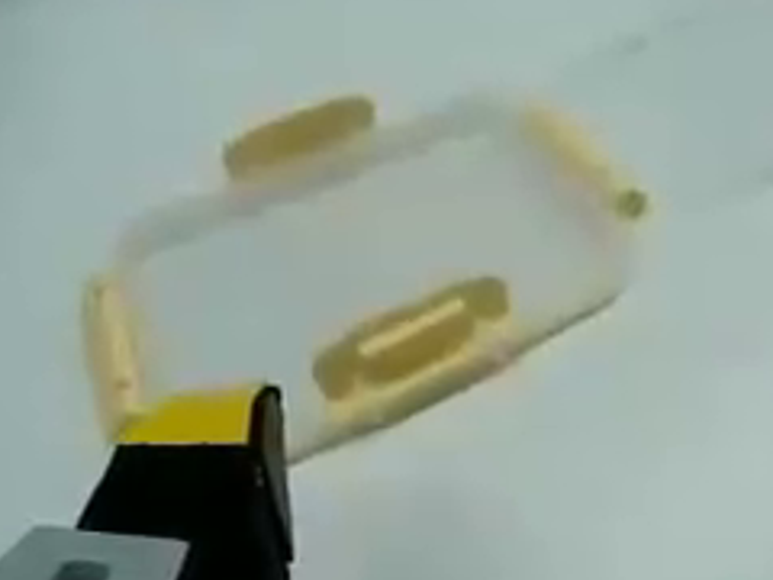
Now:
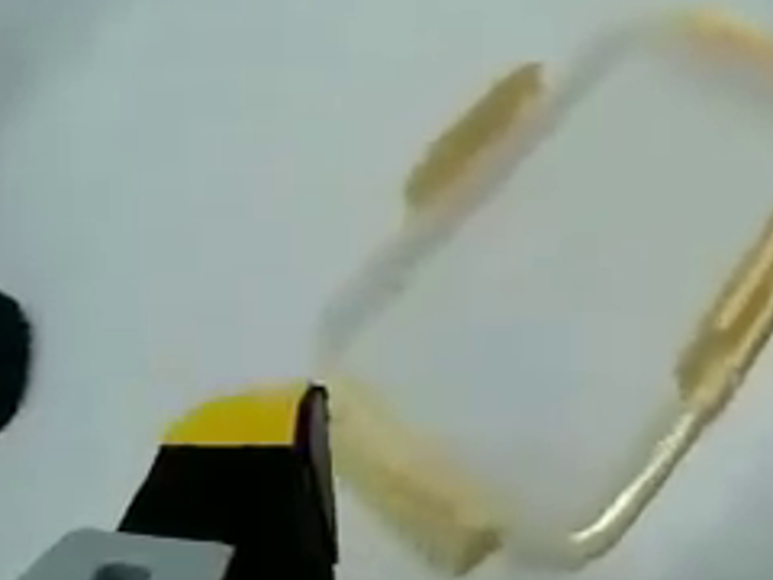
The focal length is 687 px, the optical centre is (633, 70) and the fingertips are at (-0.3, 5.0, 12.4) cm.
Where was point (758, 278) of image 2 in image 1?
[417, 330]
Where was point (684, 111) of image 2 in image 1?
[492, 189]
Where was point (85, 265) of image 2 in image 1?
[13, 117]
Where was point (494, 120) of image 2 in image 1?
[320, 133]
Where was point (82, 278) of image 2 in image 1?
[6, 125]
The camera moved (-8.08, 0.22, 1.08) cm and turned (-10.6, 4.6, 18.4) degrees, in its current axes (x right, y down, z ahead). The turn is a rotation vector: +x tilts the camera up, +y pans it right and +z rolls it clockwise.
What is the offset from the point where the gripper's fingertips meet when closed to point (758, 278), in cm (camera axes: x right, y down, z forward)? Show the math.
Match in image 1: (417, 330)
Lens distortion: large, but it has little effect on this depth
With the camera's turn undone = (417, 330) rotated by (10.6, -4.6, -18.4) degrees = (441, 259)
Shift in x = 441 - 758 = -317 px
Pixels from centre = 441 - 633 = -192 px
Depth = (focal length * move right - pixels from centre * move ahead) / shift = (687 * (-8.08) - (-192) * 1.08) / (-317) = (-5550.96 - (-207.36)) / (-317) = -5343.6 / (-317) = 16.9 cm
Right of the camera ~ 3.2 cm
Down from the camera ~ 5.3 cm
Offset = (right, down, depth) - fingertips = (3.2, 5.3, 16.9) - (-0.3, 5.0, 12.4) = (3.5, 0.3, 4.5) cm
Would the fingertips close on that exact spot? no
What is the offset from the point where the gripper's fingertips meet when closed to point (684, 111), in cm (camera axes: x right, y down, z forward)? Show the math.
Match in image 1: (492, 189)
Lens distortion: small
With the camera's turn undone = (492, 189) rotated by (10.6, -4.6, -18.4) degrees = (463, 111)
Shift in x = 463 - 684 = -221 px
Pixels from centre = 463 - 633 = -170 px
Depth = (focal length * move right - pixels from centre * move ahead) / shift = (687 * (-8.08) - (-170) * 1.08) / (-221) = (-5550.96 - (-183.6)) / (-221) = -5367.36 / (-221) = 24.3 cm
Right of the camera = (x - centre x) * depth / focal length = (684 - 633) * 24.3 / 687 = 1.8 cm
Down from the camera = (y - centre y) * depth / focal length = (111 - 70) * 24.3 / 687 = 1.5 cm
Offset = (right, down, depth) - fingertips = (1.8, 1.5, 24.3) - (-0.3, 5.0, 12.4) = (2.1, -3.5, 11.9) cm
Would the fingertips close on that exact spot? no
